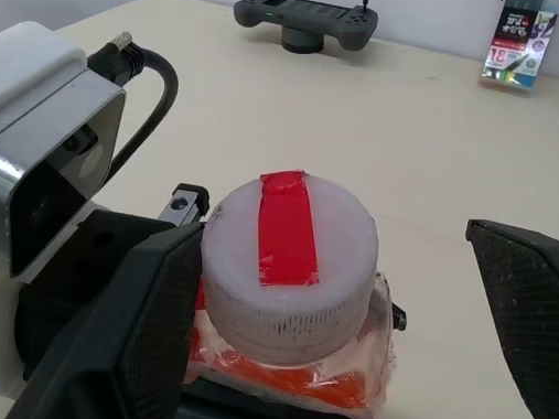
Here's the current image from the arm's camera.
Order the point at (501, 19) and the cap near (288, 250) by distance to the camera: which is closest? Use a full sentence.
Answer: Of the point at (501, 19) and the cap near (288, 250), nearest the camera position is the cap near (288, 250).
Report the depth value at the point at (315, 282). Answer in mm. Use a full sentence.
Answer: Relative to the camera, the point at (315, 282) sits at a depth of 86 millimeters.
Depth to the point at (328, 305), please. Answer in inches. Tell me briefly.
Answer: The depth of the point at (328, 305) is 3.3 inches.
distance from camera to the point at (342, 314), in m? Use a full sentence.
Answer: The z-distance from the camera to the point at (342, 314) is 0.088 meters.
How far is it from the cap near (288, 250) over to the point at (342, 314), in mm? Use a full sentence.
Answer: The segment joining the cap near (288, 250) and the point at (342, 314) has a length of 17 millimeters.
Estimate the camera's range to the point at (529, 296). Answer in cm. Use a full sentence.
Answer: The camera sees the point at (529, 296) at a depth of 7.6 centimeters.
